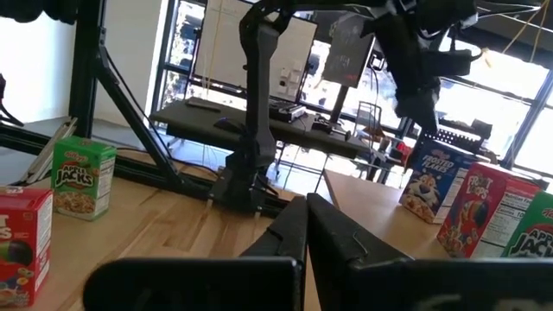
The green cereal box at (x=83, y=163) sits 0.43 m from the camera.
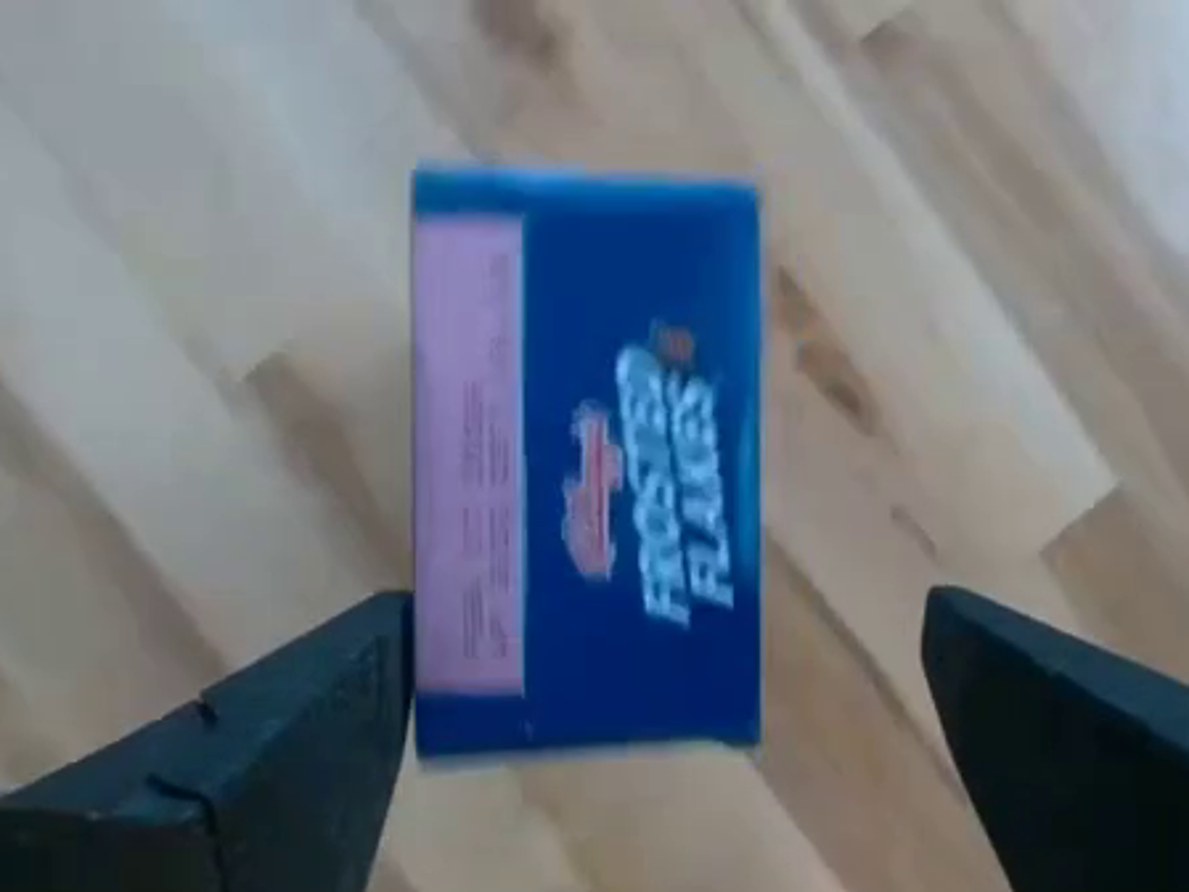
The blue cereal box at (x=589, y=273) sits 0.10 m from the camera.
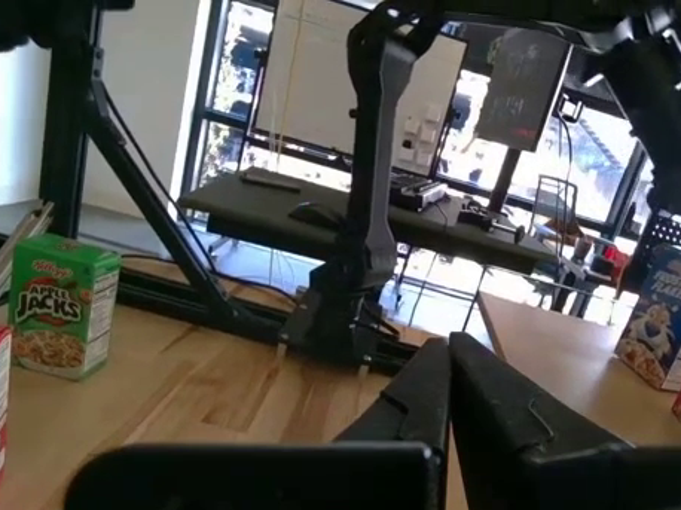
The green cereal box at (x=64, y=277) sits 0.43 m from the camera.
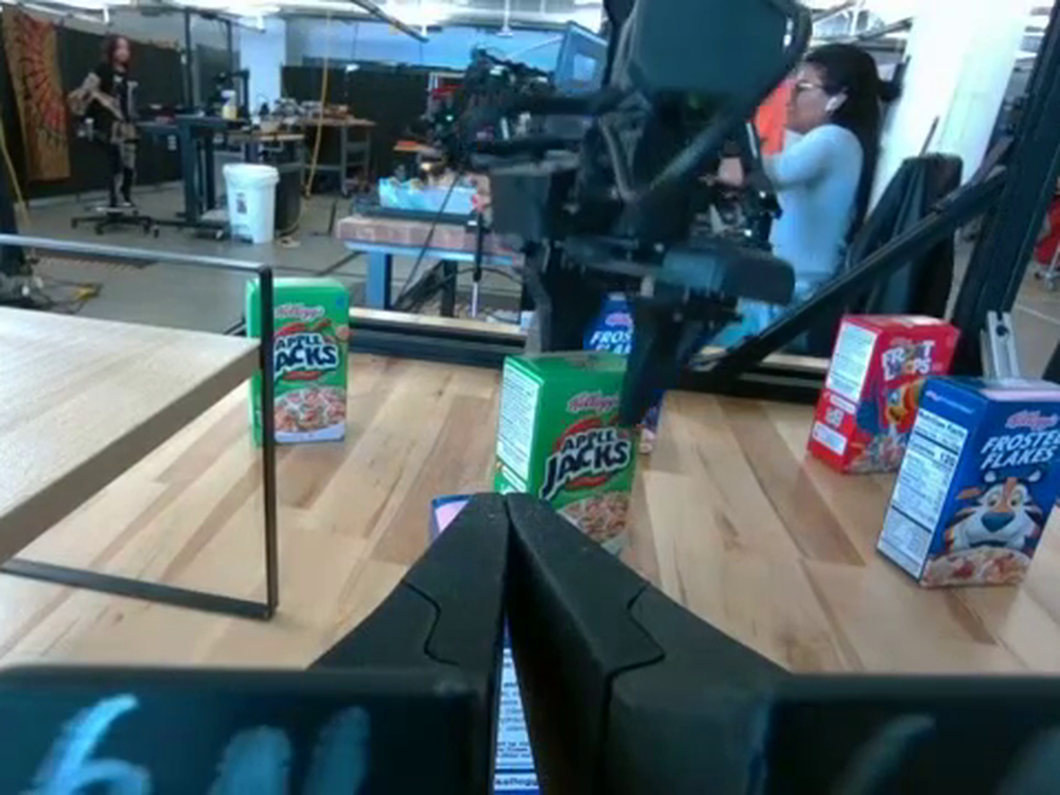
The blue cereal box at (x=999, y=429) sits 0.39 m from the camera.
